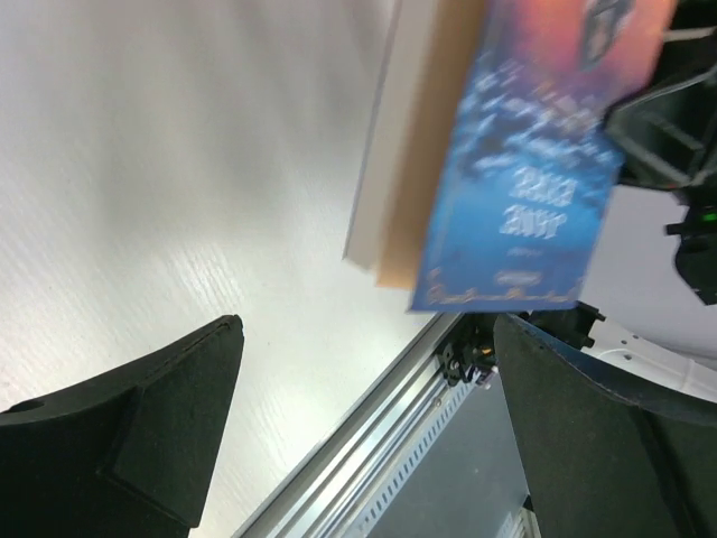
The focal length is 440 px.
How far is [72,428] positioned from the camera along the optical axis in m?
0.065

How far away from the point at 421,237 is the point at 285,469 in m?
0.292

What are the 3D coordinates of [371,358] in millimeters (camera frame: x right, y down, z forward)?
(8, 95, 472)

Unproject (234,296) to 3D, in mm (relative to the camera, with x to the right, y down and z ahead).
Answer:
(-101, 21, 340)

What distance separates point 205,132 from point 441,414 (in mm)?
461

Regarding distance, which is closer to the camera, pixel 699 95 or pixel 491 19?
pixel 491 19

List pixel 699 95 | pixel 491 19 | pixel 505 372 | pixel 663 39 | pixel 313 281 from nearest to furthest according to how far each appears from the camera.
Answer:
pixel 505 372, pixel 491 19, pixel 699 95, pixel 663 39, pixel 313 281

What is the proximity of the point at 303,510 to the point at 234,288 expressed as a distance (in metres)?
0.238

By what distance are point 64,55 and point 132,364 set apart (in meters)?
0.230

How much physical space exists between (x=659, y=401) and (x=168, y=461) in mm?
98

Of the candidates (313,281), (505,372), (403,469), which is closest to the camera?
(505,372)

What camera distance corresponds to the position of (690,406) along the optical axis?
71mm

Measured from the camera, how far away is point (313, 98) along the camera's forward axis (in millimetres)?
371

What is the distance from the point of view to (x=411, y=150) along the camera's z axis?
0.195 m

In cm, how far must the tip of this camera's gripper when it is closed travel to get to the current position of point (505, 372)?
4.7

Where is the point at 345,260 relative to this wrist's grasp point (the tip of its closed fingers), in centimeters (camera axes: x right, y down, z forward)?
(-1.9, -2.8, 27.5)

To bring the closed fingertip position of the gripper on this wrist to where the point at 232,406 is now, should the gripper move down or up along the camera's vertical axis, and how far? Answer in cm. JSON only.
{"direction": "down", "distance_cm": 9.1}

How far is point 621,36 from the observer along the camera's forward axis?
0.221 m

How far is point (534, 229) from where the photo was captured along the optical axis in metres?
0.229

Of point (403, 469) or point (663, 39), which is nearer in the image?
point (663, 39)

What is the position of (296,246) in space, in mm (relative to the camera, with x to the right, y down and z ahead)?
(-59, -20, 378)

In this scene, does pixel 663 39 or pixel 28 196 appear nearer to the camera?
pixel 28 196

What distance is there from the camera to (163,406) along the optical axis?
0.093m

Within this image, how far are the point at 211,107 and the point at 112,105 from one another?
0.213ft

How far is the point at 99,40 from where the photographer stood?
25.2cm

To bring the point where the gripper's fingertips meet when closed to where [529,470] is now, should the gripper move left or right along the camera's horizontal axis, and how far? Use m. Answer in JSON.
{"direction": "right", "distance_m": 0.043}

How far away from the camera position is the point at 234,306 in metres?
0.341
